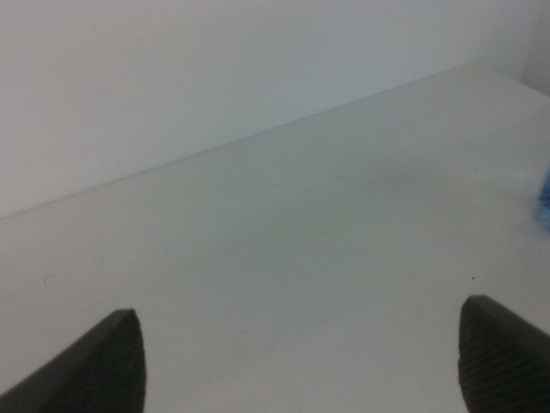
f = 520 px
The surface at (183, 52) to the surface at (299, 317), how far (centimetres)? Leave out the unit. 32.8
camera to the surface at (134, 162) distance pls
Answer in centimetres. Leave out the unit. 64.2
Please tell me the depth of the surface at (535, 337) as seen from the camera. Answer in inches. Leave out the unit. 3.7
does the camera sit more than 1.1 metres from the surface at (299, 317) no
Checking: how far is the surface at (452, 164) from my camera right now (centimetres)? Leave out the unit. 66.4
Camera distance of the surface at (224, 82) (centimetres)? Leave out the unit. 64.2
